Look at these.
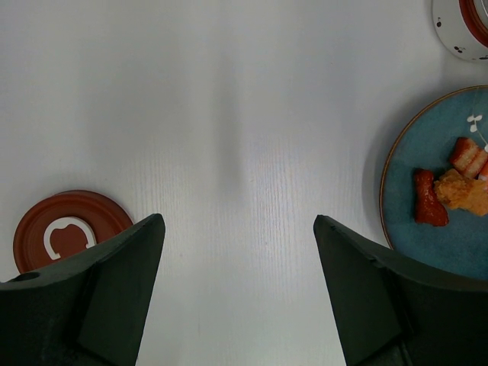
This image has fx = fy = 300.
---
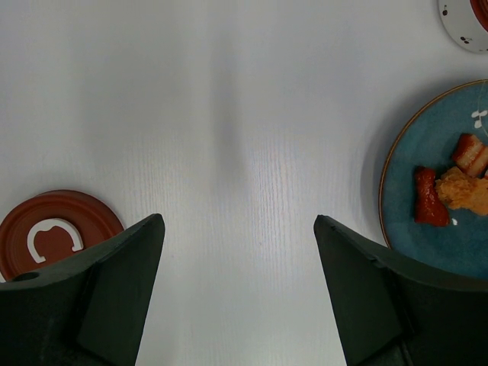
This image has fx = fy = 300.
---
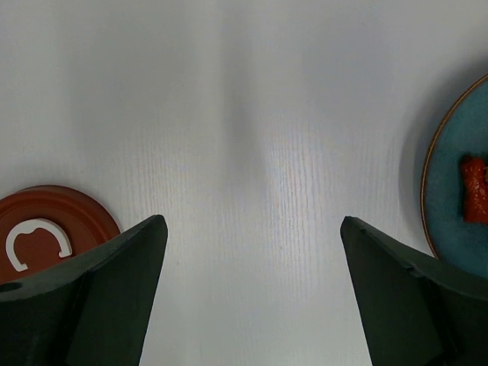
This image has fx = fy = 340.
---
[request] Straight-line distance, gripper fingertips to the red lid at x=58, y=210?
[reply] The gap is 19.7 centimeters.
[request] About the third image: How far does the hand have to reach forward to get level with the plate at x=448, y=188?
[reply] About 10.3 centimeters along the axis.
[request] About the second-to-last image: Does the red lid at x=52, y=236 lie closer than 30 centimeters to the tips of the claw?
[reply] yes
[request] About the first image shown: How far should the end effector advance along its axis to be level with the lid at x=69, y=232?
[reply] 6.9 centimeters in the pointing direction.
